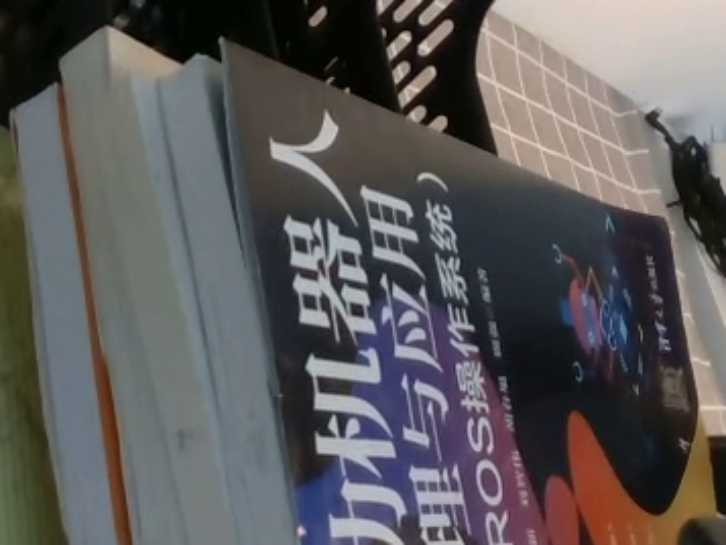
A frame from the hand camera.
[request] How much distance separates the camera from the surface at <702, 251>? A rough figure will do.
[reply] 1.18 meters
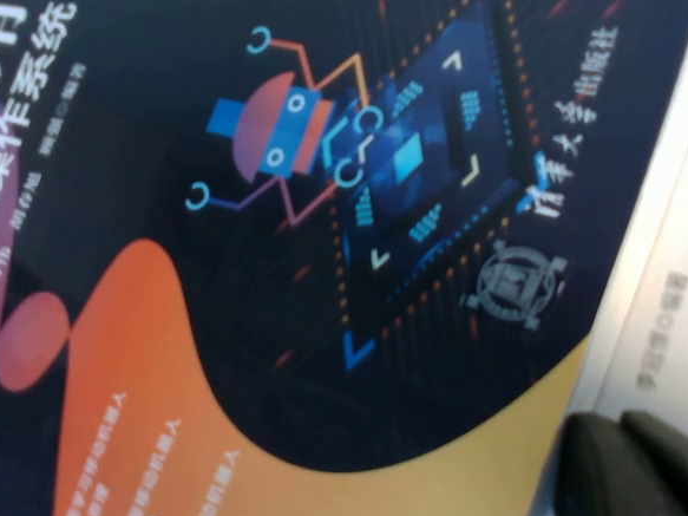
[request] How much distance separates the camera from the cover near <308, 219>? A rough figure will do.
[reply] 0.14 meters
